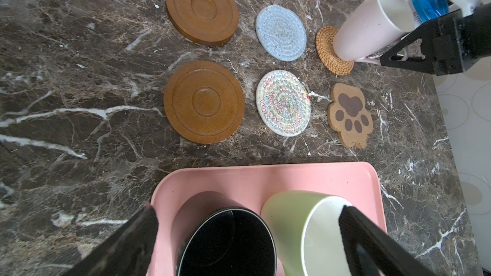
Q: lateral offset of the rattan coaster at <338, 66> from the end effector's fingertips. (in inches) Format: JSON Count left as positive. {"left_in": -7.3}
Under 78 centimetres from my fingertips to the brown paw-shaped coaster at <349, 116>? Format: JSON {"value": true}
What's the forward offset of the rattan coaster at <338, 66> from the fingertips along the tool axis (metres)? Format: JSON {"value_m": 0.321}
